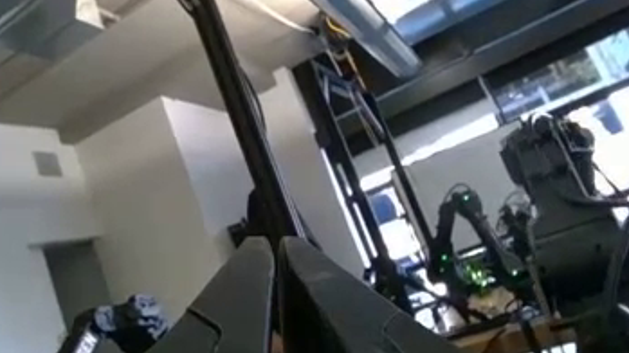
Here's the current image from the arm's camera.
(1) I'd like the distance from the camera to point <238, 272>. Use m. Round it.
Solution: ~0.09 m
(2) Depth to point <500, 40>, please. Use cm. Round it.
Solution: ~364 cm
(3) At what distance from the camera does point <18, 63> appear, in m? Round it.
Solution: ~2.65 m
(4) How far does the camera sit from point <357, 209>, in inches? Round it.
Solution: ~134 in
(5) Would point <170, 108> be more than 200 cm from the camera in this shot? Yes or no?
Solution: yes
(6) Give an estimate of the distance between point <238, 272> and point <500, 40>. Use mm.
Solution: ~3807 mm
